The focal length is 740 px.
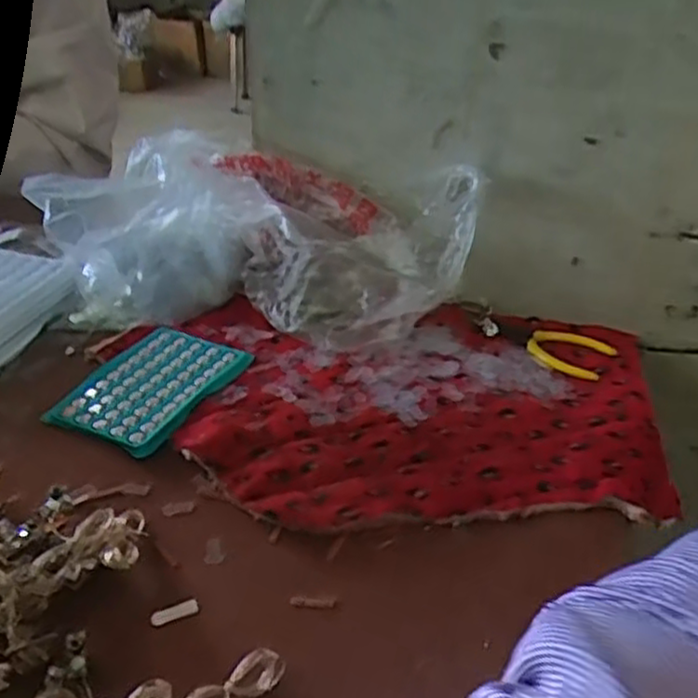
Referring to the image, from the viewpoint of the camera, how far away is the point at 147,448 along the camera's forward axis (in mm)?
485

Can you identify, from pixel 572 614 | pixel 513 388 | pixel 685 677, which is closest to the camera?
pixel 685 677

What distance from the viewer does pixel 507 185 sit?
59.6 cm

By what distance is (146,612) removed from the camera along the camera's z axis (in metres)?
0.386

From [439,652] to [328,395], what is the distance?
209mm

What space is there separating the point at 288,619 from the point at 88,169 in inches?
31.91

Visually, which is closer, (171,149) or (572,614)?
(572,614)

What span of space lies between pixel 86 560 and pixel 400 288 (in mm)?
313

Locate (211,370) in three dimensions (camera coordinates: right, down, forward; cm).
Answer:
(-10.3, 1.6, 55.6)

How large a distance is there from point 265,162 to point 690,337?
0.383m

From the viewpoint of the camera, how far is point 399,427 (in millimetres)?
504

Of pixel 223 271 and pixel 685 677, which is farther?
pixel 223 271

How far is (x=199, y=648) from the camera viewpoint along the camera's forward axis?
0.373 meters

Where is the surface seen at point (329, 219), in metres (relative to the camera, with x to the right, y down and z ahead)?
(-0.017, -0.112, 0.641)

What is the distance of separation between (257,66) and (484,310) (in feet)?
0.911

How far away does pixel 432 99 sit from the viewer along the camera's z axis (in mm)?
579

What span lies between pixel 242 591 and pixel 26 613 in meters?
0.109

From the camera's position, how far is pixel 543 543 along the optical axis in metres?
0.435

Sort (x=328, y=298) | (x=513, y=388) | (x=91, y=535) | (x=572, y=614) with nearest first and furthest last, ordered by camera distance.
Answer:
(x=572, y=614) → (x=91, y=535) → (x=513, y=388) → (x=328, y=298)

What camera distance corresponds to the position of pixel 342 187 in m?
0.613

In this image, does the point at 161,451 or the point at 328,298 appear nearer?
the point at 161,451

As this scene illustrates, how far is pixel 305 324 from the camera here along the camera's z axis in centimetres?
59.0

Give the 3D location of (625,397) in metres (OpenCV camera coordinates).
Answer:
(0.202, 0.036, 0.542)
